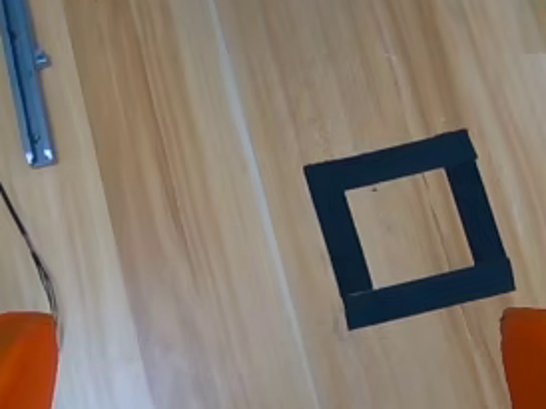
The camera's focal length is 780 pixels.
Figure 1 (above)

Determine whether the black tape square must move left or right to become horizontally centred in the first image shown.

left

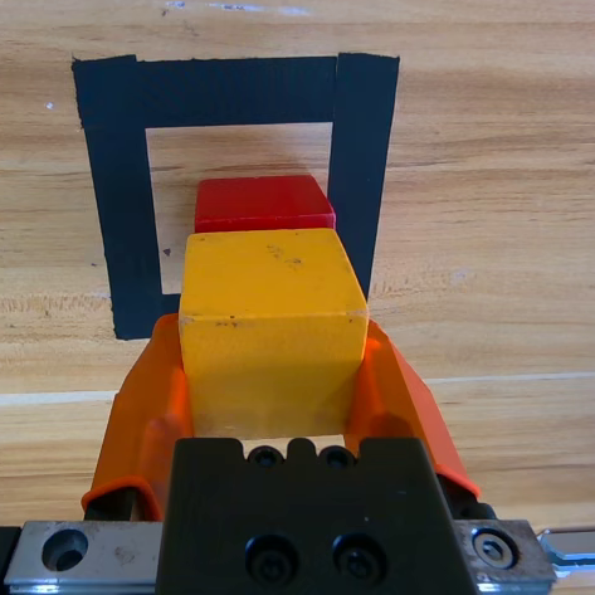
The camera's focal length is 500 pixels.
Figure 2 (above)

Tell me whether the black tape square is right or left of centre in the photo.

left

